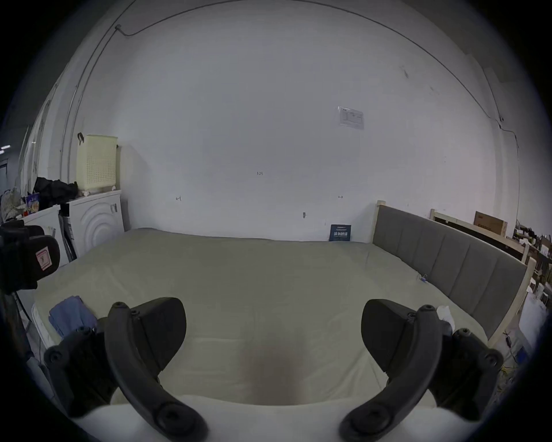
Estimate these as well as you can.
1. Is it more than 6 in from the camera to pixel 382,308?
nope
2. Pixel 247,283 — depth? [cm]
62.4 cm
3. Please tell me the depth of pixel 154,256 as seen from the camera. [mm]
714 mm
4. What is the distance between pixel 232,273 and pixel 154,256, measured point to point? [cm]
46.9 cm
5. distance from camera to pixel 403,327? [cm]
4.7 cm
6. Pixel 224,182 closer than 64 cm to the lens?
nope
